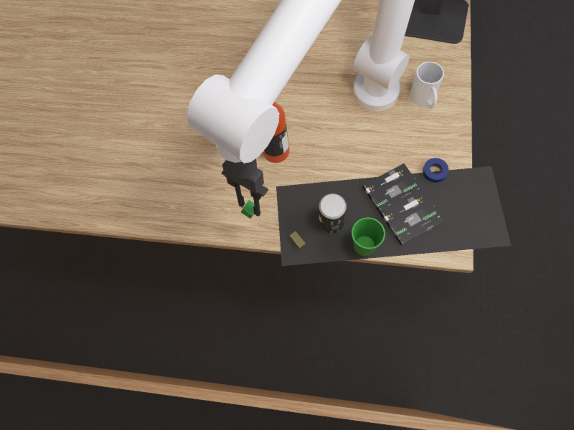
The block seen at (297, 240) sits 1.24 m from the camera.
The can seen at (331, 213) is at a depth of 1.14 m.
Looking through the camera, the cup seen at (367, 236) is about 1.23 m away.
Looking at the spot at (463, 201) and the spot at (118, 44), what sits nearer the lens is the spot at (463, 201).
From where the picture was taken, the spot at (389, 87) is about 1.26 m away.
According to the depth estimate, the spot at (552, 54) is 2.30 m from the camera.
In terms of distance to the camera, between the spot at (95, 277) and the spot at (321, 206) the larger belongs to the spot at (95, 277).
